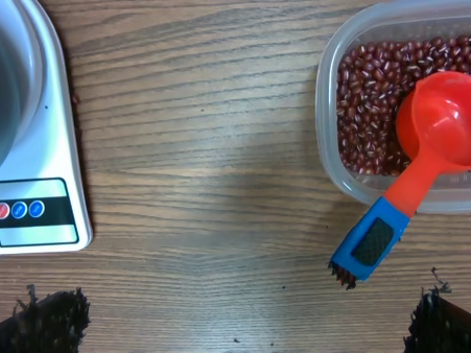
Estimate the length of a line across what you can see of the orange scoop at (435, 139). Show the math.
Physical size: about 5.3 cm
Endpoints: (407, 98), (457, 171)
Size in the image = sqrt((457 - 407)^2 + (171 - 98)^2) = 88 px
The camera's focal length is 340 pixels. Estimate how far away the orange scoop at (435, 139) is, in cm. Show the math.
Depth = focal length * physical size / size in the image = 340 * 5.3 / 88 = 20.5 cm
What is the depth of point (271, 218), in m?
0.28
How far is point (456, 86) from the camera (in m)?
0.22
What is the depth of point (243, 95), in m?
0.26
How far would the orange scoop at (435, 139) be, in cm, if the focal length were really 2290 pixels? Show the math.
Depth = focal length * physical size / size in the image = 2290 * 5.3 / 88 = 137.9 cm
